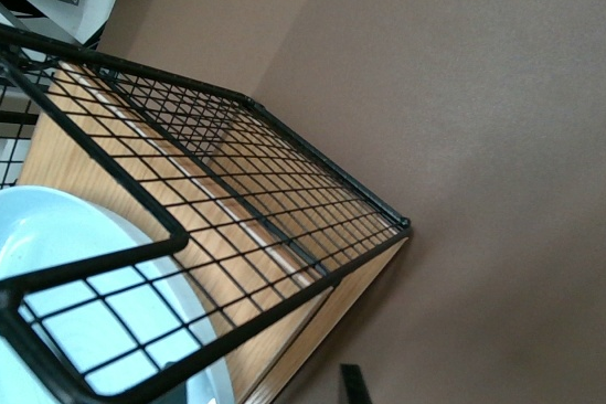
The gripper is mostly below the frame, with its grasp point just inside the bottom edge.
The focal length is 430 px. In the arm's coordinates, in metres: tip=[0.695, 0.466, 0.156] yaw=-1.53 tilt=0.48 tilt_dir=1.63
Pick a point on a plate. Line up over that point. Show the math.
Plate: pixel (23, 229)
Spot straight below the gripper: (265, 385)
Gap right in the picture ≈ -0.124 m
Gap up in the picture ≈ 0.056 m
Picture right, in the arm's axes = (cos(yaw), sin(yaw)) = (cos(-1.53), sin(-1.53)) = (0.041, -0.999)
Picture up, in the arm's axes = (-sin(yaw), cos(yaw)) = (0.999, 0.041)
Move = gap right · picture right + gap up · picture up = -0.124 · (0.041, -0.999) + 0.056 · (0.999, 0.041) = (0.051, 0.126) m
New position = tip + move = (0.695, 0.466) + (0.051, 0.126) = (0.746, 0.592) m
Length of the move = √(0.051² + 0.126²) = 0.136 m
Lined up before the move (within 0.02 m)? 0.136 ≥ 0.02, so no
